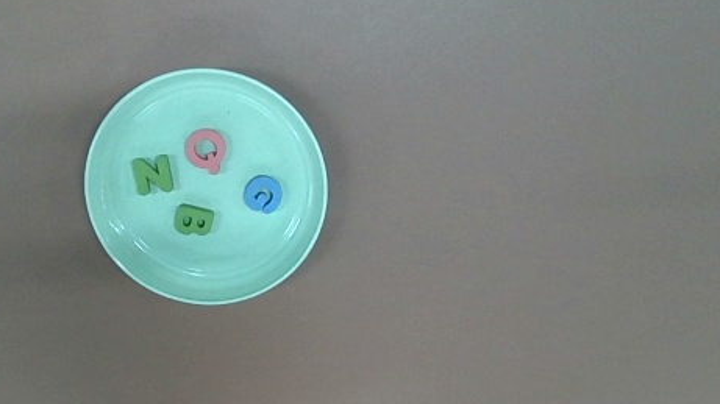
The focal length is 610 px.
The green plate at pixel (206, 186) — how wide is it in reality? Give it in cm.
That'd be about 19.7 cm.
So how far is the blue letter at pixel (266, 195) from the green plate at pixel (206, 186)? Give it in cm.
~5.1 cm
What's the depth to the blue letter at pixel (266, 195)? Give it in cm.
It's 51.6 cm away.
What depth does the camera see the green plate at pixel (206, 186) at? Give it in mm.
Somewhere near 516 mm.
